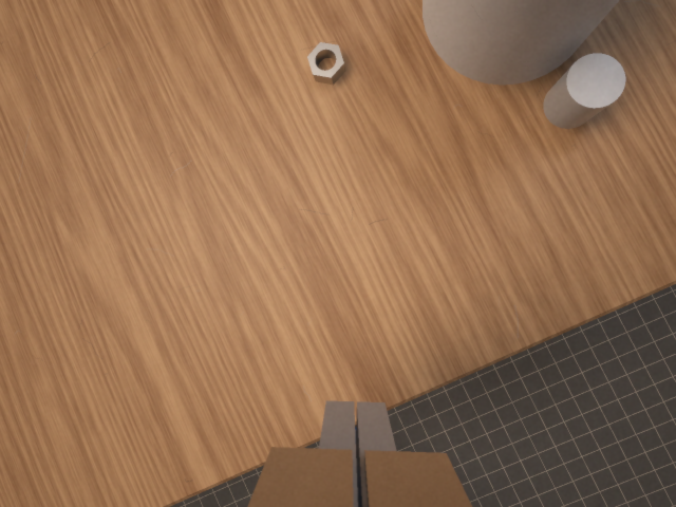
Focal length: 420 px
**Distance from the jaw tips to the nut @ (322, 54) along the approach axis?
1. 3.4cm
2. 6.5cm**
2

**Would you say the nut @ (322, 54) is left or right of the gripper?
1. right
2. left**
2

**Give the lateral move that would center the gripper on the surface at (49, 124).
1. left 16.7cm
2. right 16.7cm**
1

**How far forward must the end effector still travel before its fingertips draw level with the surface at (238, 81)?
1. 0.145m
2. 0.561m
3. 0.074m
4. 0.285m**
3

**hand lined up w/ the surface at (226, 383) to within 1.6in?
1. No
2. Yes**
1

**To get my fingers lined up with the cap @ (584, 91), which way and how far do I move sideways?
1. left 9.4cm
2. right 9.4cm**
2

